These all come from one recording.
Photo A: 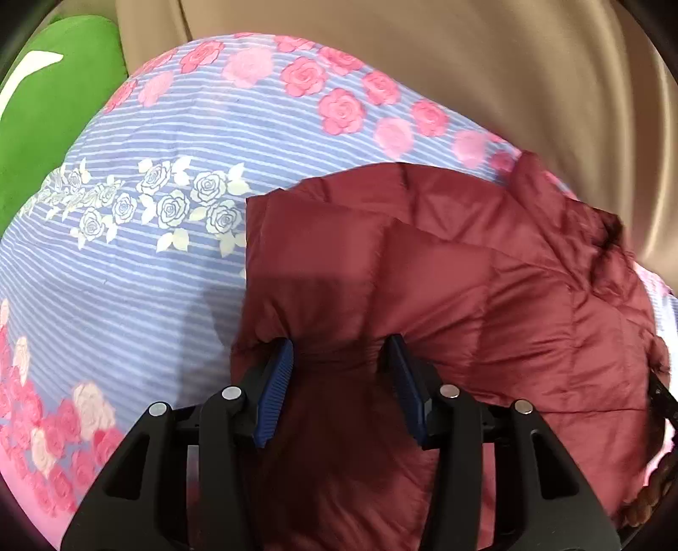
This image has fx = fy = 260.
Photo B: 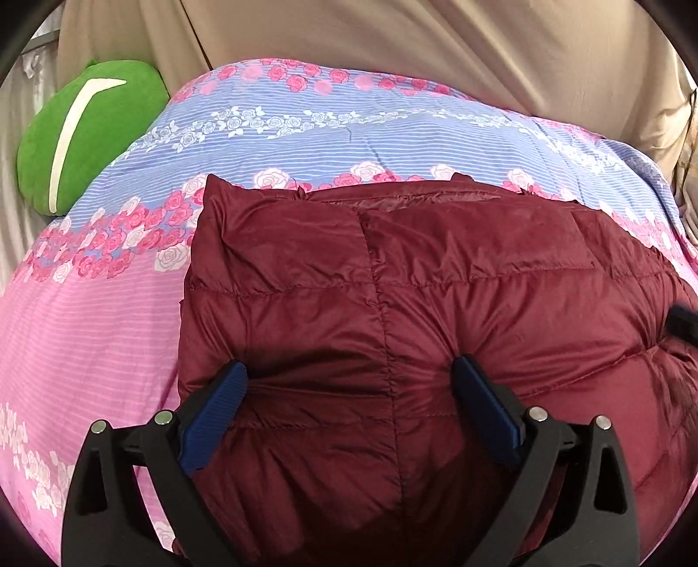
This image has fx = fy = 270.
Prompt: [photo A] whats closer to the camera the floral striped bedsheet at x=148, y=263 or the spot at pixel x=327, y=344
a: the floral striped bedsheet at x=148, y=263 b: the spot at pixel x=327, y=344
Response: b

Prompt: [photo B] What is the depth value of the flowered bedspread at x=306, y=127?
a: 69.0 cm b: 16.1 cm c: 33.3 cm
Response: c

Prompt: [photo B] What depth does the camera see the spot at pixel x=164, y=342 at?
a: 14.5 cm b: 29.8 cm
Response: a

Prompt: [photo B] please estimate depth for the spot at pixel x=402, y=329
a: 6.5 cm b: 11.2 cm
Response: b

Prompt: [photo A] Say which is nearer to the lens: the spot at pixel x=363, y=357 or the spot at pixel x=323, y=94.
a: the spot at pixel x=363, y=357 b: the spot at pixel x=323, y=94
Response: a

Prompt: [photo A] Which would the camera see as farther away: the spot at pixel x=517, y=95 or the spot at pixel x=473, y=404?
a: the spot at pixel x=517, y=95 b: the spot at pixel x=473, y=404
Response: a

